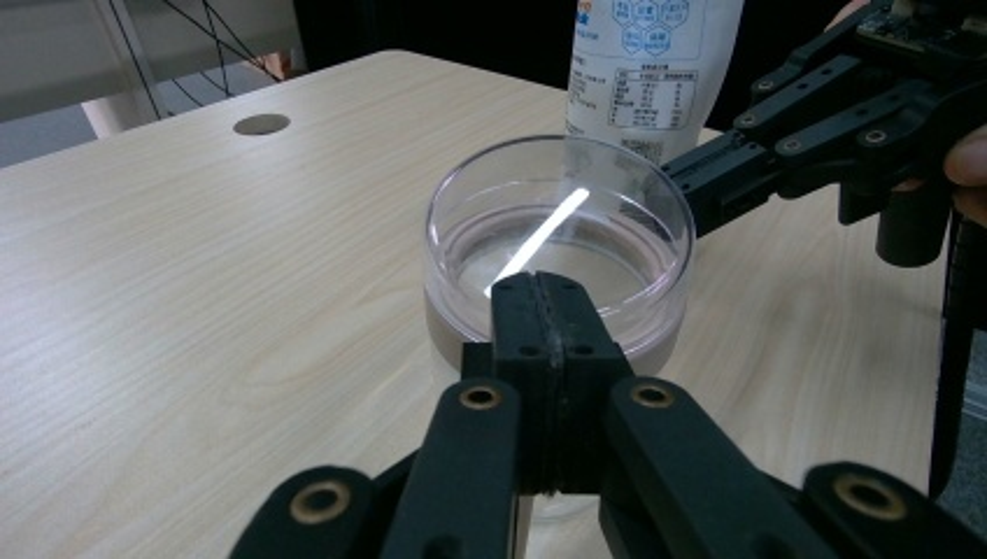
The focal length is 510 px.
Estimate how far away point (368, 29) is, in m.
1.112
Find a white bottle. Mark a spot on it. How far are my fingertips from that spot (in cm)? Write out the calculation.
Where the fingertips would meet: pixel (536, 313), depth ~ 11.4 cm
White bottle: pixel (652, 45), depth ~ 23.1 cm
Ahead = object depth - fingertip depth = 23.1 - 11.4 = 11.7 cm
Right of the fingertips ~ 6.4 cm
Down from the fingertips ~ -11.5 cm
Total distance = sqrt(ahead**2 + right**2 + down**2) = sqrt(11.7**2 + 6.4**2 + (-11.5)**2) = 17.6 cm
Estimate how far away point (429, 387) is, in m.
0.236
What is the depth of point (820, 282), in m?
0.300
